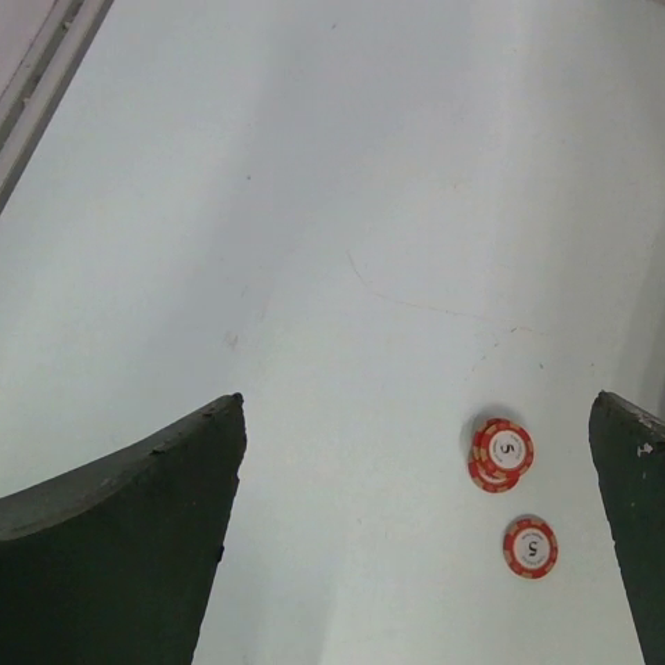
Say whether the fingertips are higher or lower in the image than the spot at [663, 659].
higher
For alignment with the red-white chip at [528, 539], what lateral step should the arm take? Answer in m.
0.077m right
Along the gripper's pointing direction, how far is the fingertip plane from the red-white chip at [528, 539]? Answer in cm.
7.6cm
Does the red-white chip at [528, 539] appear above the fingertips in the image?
no
